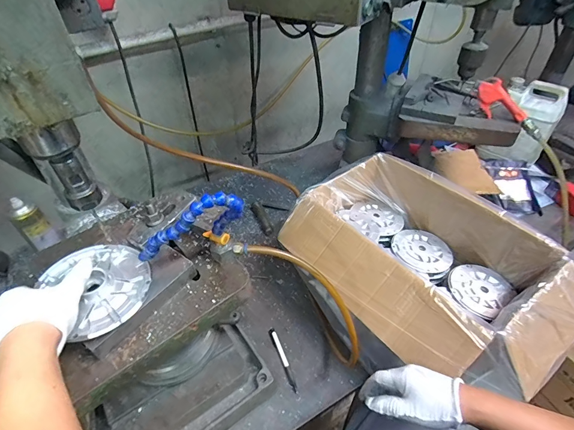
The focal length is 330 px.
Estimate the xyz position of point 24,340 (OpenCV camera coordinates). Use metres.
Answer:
(-0.236, 0.113, 0.300)

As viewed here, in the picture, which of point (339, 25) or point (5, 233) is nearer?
point (339, 25)

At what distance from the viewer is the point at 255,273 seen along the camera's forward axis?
851mm

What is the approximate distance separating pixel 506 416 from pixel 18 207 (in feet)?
3.287

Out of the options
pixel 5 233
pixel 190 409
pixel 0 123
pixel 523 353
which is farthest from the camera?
pixel 5 233

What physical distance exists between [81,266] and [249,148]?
0.776 metres

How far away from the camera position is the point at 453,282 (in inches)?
27.56

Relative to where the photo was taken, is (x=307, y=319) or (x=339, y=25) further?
(x=307, y=319)

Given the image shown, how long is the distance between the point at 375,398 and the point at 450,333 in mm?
161

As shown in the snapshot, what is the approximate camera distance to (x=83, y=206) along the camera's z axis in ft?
1.206

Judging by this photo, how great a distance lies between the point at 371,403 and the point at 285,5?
0.696 m

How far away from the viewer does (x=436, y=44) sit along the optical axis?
4.146 feet

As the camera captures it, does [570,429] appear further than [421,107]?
No

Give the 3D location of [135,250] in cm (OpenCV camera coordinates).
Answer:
(-21.0, 4.9, 46.2)

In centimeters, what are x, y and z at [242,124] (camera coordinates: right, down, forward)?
(-16.9, -34.4, 127.3)

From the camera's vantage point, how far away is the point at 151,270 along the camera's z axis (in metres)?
0.440

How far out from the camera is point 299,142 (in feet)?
4.861

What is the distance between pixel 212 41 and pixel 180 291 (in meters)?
0.872

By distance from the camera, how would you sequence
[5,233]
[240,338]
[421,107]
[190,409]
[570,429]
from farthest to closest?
[5,233] → [421,107] → [240,338] → [190,409] → [570,429]

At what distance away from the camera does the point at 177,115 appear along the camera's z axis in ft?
3.647

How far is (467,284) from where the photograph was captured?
2.288 ft

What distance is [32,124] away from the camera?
269 millimetres

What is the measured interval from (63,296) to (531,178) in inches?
47.26
